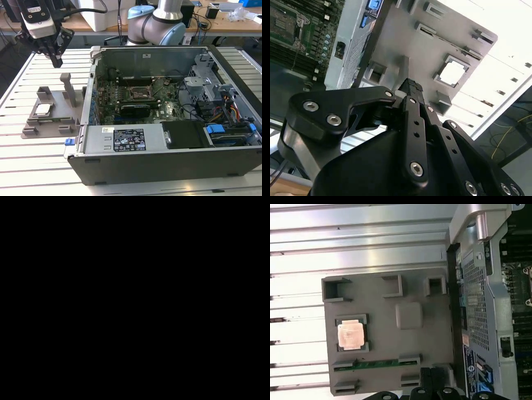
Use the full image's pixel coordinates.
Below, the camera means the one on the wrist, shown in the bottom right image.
Range to the thin green circuit strip at (377, 363), in cm? Answer in JSON.
=> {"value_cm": 34.9}
For a two-finger grasp, how wide is the cpu at (352, 334), in cm? Answer in JSON.
=> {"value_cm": 4.3}
